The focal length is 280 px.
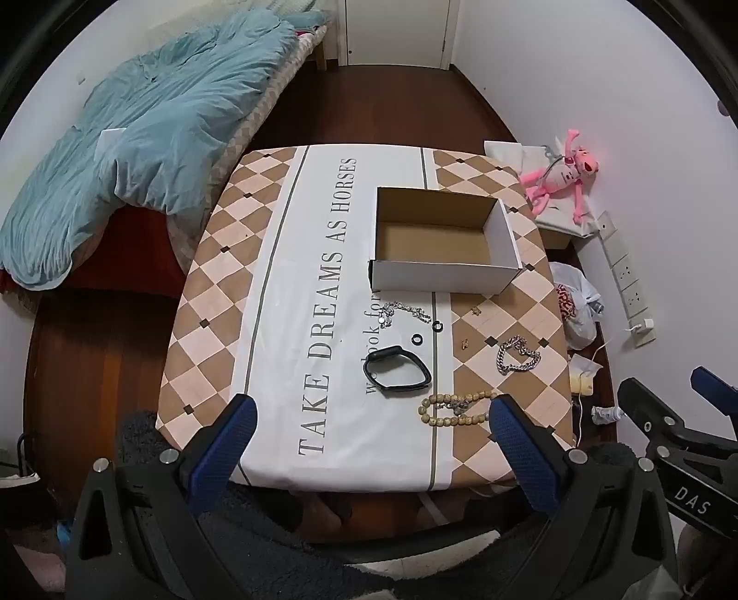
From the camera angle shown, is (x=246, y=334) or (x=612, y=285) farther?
(x=612, y=285)

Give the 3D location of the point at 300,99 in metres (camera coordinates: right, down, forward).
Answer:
(-0.449, -1.368, 1.392)

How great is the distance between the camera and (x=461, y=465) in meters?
0.282

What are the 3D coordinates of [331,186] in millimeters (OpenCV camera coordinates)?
(-66, -216, 443)

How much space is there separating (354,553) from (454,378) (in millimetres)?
263

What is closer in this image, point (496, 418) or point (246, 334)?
point (496, 418)

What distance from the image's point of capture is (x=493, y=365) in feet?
1.079

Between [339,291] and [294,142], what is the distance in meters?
1.206

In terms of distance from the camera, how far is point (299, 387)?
1.039 ft

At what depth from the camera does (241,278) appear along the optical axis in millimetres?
371

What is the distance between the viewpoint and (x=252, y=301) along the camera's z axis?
1.177 ft

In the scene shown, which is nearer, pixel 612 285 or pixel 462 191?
pixel 462 191

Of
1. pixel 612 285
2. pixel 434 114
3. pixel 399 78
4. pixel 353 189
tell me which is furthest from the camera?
pixel 399 78

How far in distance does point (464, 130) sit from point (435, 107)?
29.3cm

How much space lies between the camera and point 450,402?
0.308m

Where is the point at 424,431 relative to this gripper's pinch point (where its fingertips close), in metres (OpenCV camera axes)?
(0.061, 0.099, 0.168)

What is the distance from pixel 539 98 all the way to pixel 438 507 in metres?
1.542

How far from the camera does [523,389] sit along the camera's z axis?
1.037 feet

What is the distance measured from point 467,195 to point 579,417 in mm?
784

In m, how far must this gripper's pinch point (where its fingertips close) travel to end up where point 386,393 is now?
0.195

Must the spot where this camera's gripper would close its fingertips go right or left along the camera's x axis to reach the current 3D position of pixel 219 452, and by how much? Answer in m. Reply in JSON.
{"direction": "left", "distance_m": 0.049}

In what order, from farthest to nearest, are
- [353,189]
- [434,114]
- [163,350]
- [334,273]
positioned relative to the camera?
[434,114], [163,350], [353,189], [334,273]

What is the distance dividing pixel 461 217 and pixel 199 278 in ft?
1.332

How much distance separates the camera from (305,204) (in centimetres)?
42.6

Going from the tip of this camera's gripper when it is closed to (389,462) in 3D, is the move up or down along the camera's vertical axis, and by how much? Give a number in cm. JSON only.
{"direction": "down", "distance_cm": 13.0}

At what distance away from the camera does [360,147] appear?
1.606 feet

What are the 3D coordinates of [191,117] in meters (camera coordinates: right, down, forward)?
(-0.347, -0.380, 0.363)
